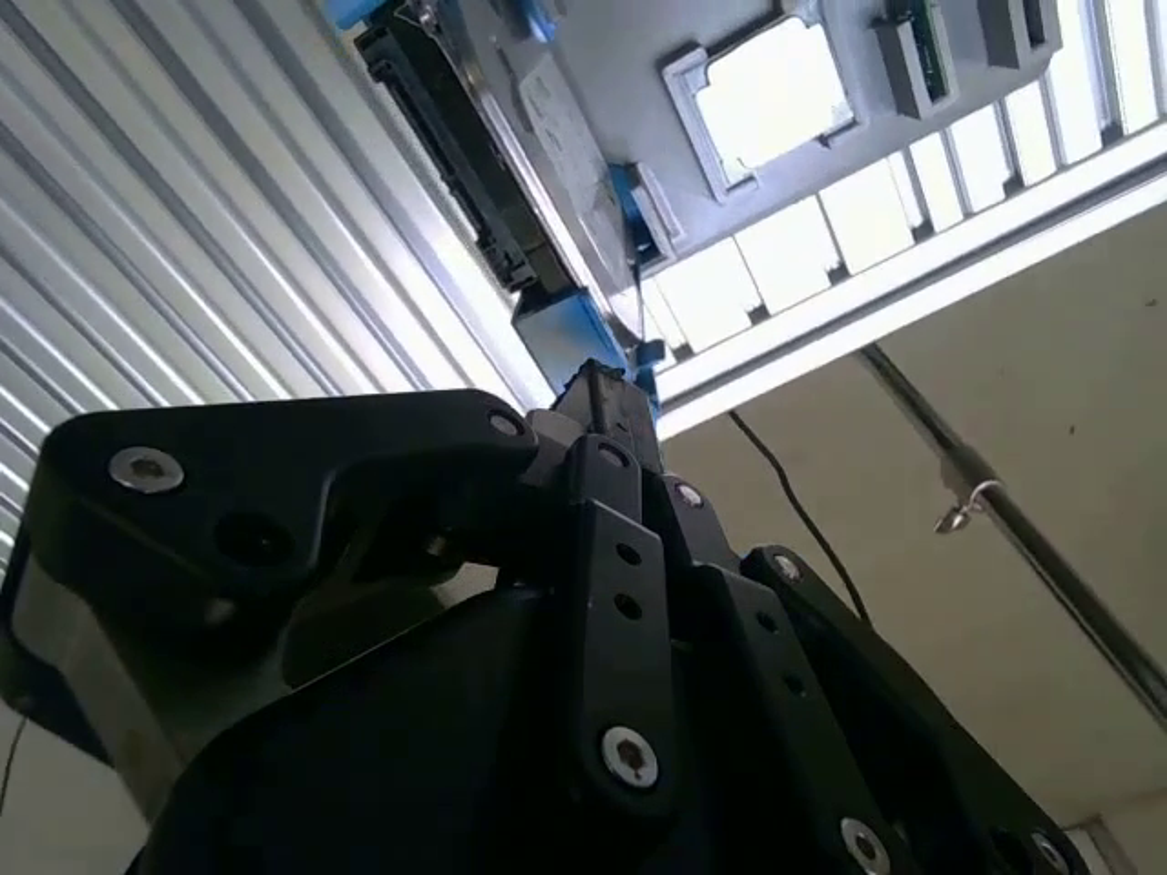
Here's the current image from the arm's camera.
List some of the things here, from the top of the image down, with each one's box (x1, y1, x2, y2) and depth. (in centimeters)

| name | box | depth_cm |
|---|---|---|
| corrugated metal panel | [0, 0, 551, 560] | 30.7 |
| metal pole | [859, 345, 1167, 729] | 32.1 |

